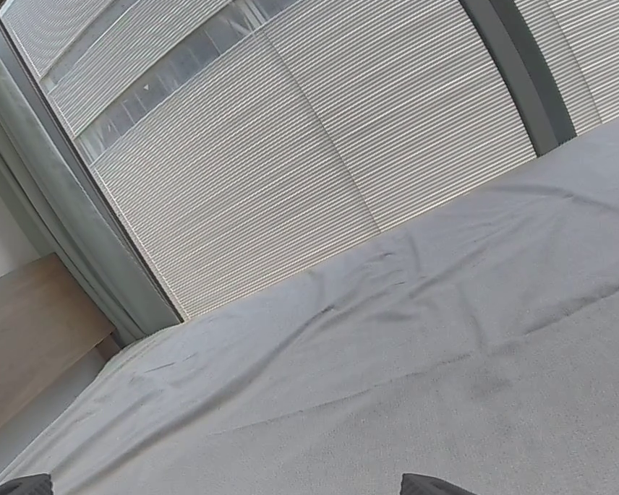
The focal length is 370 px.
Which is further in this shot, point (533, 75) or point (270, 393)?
point (533, 75)

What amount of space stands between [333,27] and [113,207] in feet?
3.244

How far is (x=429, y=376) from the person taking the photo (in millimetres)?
401

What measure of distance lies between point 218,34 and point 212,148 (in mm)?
375

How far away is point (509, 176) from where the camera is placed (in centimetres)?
91.4

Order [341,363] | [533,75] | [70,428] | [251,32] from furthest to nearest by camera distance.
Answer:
[251,32] → [533,75] → [70,428] → [341,363]

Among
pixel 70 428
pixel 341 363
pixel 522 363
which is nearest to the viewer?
pixel 522 363

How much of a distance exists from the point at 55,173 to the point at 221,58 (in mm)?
686

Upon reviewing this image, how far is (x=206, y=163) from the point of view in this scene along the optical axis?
1219 millimetres

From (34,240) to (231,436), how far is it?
1.228m

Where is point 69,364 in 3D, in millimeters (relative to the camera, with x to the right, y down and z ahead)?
(-787, 382, 1029)

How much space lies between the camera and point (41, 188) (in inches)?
43.23

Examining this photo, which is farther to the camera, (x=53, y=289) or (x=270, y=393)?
(x=53, y=289)

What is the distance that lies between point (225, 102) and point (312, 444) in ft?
3.525

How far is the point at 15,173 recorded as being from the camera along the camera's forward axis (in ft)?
3.561

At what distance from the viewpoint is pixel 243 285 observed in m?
1.303

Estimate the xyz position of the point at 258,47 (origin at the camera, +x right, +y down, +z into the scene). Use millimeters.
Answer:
(-137, -628, 1108)

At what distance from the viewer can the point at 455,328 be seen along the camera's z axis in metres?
0.461

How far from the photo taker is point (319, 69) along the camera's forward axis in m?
1.108

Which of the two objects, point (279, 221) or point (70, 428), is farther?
point (279, 221)

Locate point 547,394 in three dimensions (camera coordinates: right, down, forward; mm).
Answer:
(214, 120, 294)

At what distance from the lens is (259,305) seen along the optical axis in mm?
984

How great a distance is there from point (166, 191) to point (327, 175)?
56.1 centimetres
